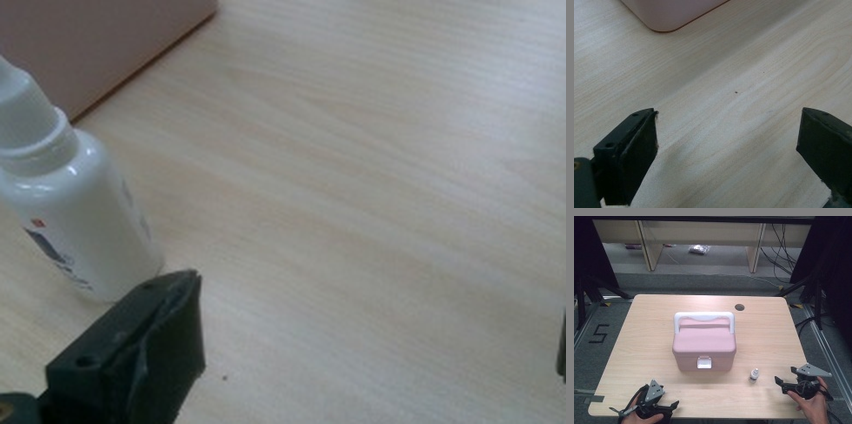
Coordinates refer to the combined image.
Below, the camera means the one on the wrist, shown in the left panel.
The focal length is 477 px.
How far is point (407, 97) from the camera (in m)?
0.236
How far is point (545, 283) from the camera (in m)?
0.171
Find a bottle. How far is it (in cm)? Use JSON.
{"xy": [60, 186], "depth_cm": 12.3}
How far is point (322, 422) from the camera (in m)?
0.139
